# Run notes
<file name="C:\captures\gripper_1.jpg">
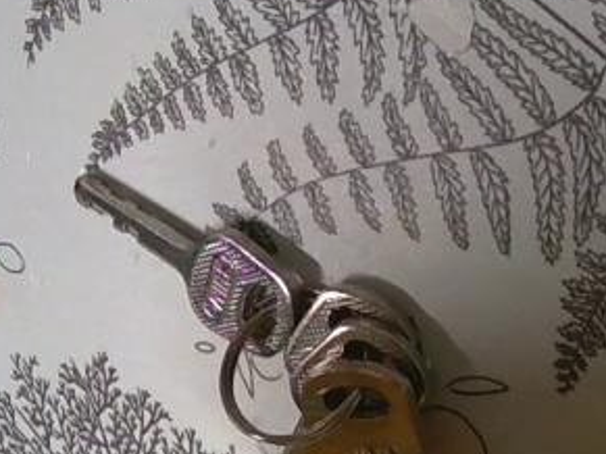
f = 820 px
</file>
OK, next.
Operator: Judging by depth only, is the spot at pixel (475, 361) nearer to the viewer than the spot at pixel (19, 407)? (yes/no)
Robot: yes
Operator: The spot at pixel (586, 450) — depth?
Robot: 9cm
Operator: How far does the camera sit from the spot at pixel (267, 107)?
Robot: 10cm
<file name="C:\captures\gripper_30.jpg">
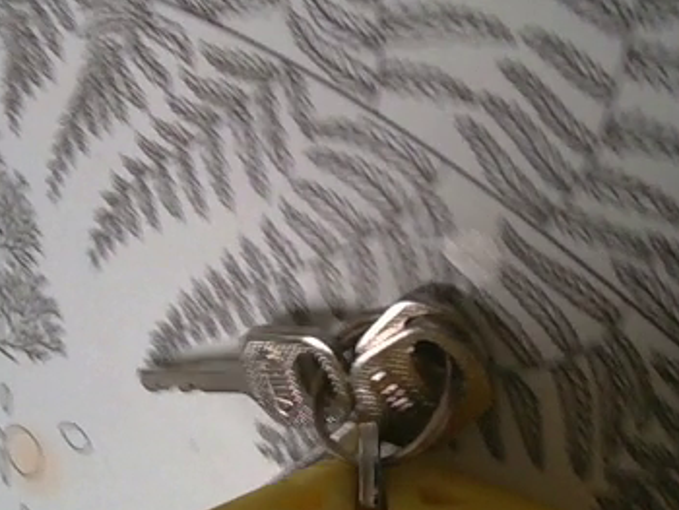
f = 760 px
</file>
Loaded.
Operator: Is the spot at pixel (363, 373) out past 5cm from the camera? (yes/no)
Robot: yes
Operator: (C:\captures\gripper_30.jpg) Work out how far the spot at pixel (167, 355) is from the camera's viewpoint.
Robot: 11cm
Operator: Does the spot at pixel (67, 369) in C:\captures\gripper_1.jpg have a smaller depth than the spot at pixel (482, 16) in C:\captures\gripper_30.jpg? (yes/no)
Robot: no
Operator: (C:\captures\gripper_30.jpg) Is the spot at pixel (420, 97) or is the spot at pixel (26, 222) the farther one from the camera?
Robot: the spot at pixel (26, 222)
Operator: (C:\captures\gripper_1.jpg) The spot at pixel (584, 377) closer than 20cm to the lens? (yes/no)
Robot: yes
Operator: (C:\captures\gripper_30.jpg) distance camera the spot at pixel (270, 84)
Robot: 10cm
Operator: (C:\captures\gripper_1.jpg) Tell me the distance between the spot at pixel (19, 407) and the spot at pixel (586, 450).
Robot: 9cm
